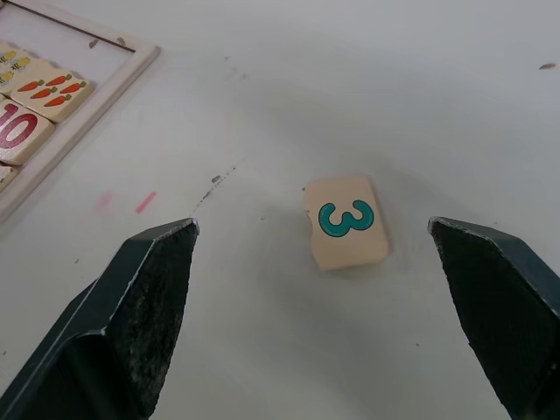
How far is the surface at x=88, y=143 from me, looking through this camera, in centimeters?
~16.6 centimeters
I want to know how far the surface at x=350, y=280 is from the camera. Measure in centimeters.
~12.6 centimeters
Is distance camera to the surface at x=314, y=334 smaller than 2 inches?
No
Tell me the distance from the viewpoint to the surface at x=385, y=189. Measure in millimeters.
~140 millimeters
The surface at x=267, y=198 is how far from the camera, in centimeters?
~14.4 centimeters
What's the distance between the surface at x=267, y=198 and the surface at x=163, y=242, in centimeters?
~7.3 centimeters
